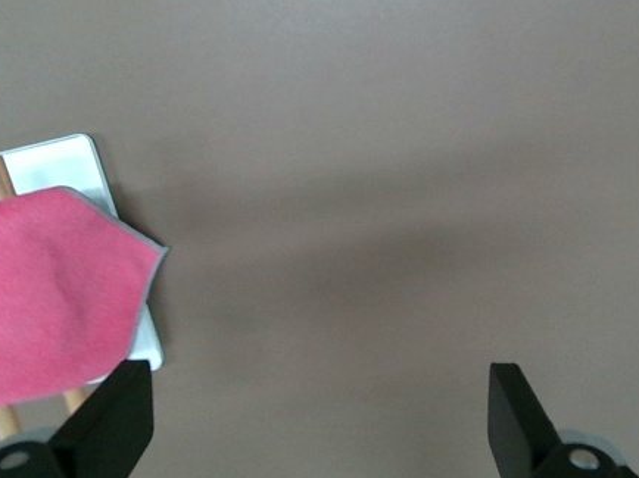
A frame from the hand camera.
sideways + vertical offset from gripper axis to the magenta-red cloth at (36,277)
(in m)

You'd move 0.238 m left and 0.053 m down.

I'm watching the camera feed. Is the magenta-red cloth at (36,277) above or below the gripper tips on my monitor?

In the photo, the magenta-red cloth at (36,277) is above the gripper tips.

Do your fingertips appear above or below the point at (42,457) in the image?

In the image, the fingertips are above the point at (42,457).

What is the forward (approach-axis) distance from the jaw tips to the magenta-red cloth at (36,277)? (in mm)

266 mm in the pointing direction.

